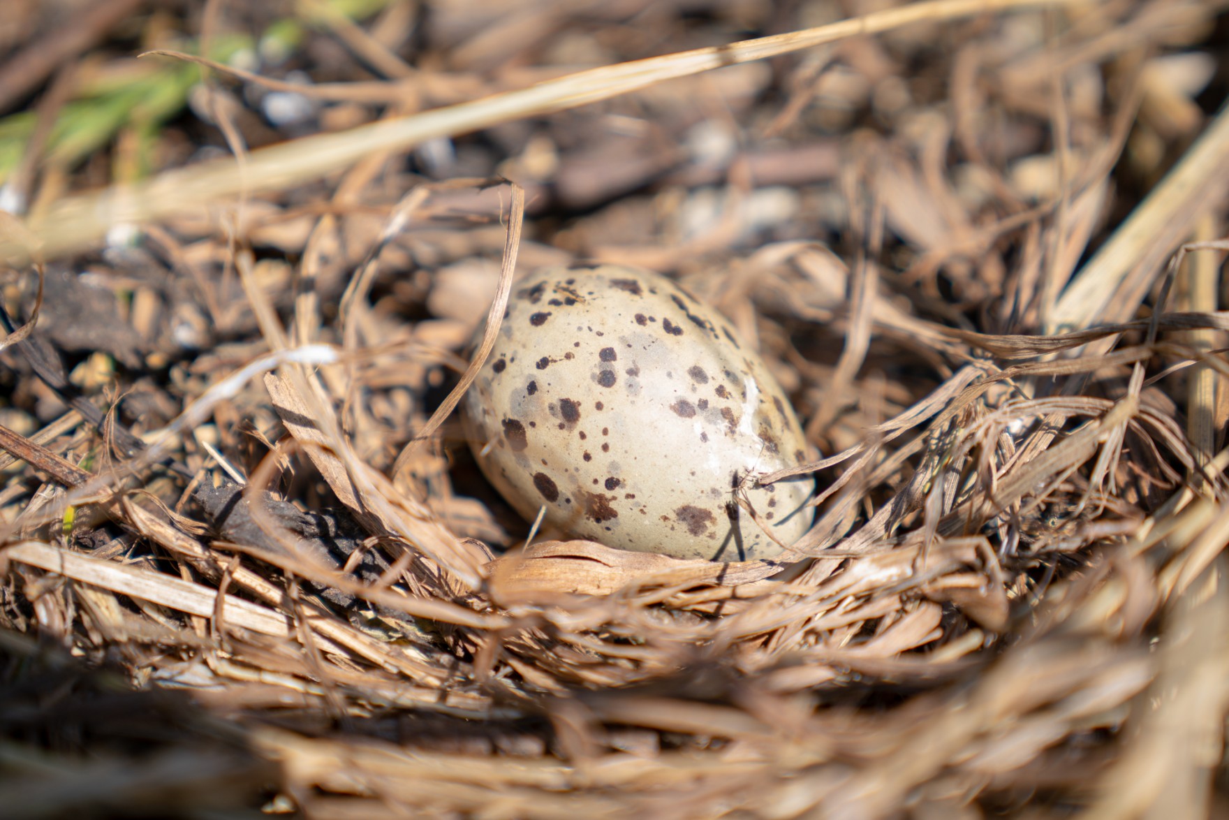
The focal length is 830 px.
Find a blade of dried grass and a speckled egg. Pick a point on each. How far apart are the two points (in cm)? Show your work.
Blade of dried grass: pixel (278, 596), depth ~ 8.2 cm
Speckled egg: pixel (637, 418), depth ~ 8.7 cm
Gap in the image plane ~ 4.0 cm
Depth gap = 8.7 - 8.2 = 0.5 cm
Distance = sqrt(gap in the image plane**2 + depth gap**2) = sqrt(4.0**2 + 0.5**2) = 4.0 cm
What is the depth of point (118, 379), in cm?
9.8
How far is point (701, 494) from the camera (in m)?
0.09
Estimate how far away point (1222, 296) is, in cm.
10.1
